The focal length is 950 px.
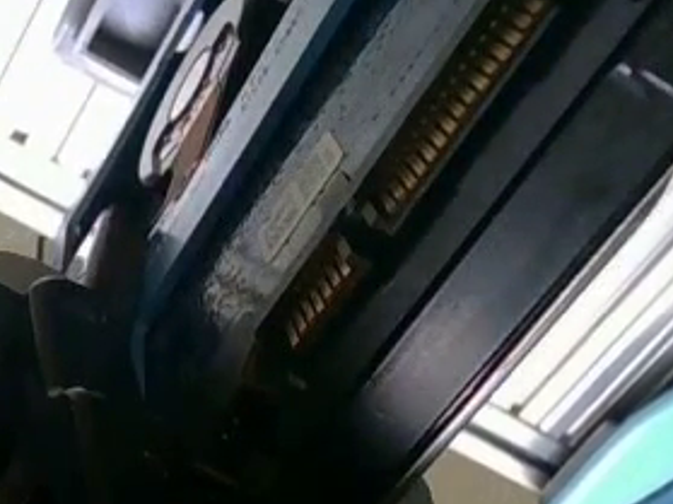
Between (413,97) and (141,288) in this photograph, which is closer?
(413,97)

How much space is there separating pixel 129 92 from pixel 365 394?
1.214 ft

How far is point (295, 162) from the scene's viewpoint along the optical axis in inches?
4.48

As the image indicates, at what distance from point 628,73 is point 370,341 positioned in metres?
0.034

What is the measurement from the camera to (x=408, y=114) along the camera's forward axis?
0.322ft

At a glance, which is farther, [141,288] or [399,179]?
[141,288]

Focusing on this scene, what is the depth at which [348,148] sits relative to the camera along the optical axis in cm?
10.5

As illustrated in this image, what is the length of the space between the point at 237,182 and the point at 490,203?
40 millimetres

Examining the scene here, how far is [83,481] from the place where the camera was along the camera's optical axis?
0.079 meters

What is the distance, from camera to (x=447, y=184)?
0.096 metres

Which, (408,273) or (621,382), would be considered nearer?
(408,273)

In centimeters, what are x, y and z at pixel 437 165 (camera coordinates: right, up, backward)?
(0.9, 0.8, -9.6)

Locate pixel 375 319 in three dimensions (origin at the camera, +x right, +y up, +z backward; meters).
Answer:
(0.004, -0.007, -0.099)

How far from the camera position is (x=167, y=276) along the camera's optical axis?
0.413ft

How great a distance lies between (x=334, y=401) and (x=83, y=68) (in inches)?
14.46

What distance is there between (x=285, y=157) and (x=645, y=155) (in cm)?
4.1

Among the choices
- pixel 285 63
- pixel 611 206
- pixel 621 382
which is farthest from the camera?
pixel 621 382

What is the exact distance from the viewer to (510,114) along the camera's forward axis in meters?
0.094

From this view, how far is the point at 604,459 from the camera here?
54.4 cm

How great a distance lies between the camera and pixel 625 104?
91 millimetres

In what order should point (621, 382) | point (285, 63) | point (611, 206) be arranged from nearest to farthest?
point (611, 206), point (285, 63), point (621, 382)

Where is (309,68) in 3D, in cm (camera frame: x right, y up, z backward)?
(-0.4, 2.2, -11.9)
